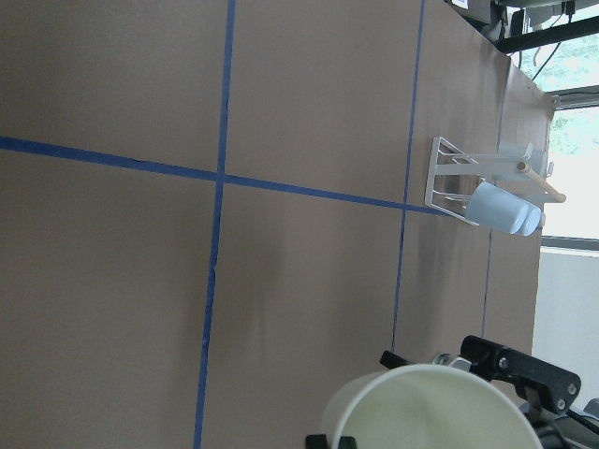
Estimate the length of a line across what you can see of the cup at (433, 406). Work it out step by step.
Physical span ≈ 10.7 cm
Edge pixels: (327, 406), (515, 406)
Span in pixels = 515 - 327 = 188 px
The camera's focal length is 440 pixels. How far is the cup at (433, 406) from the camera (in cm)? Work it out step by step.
Distance = focal length · physical span / span in pixels = 440 · 10.7 / 188 = 25.0 cm
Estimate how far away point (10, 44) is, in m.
0.344
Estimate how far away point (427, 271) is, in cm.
84.3
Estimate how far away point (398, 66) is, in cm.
73.0
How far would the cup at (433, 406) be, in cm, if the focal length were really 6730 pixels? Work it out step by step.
Distance = focal length · physical span / span in pixels = 6730 · 10.7 / 188 = 383.0 cm
